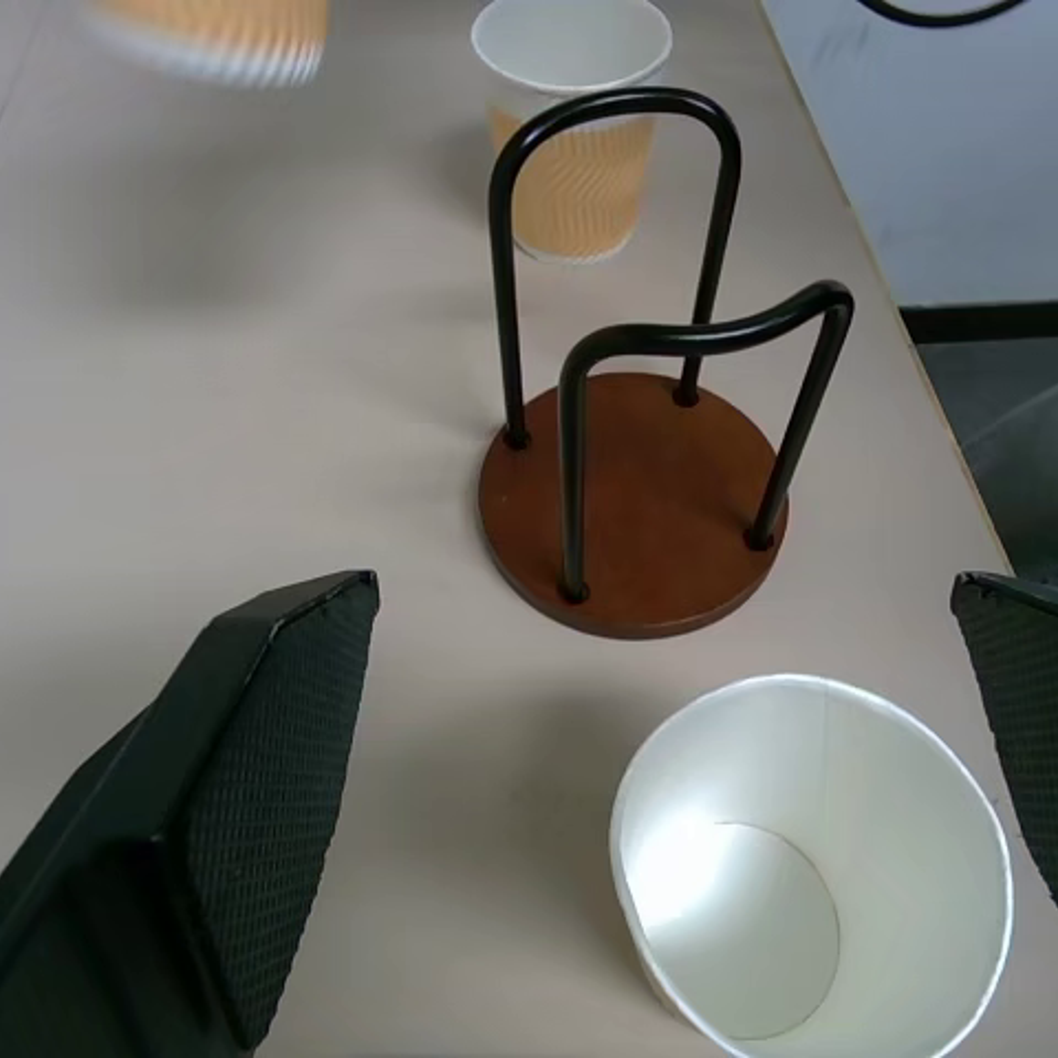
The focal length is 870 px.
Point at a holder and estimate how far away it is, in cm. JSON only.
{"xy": [673, 541], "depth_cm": 28.4}
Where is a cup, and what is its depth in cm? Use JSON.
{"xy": [552, 54], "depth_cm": 34.1}
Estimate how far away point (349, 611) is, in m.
0.09
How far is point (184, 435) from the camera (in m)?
0.32
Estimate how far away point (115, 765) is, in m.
0.06
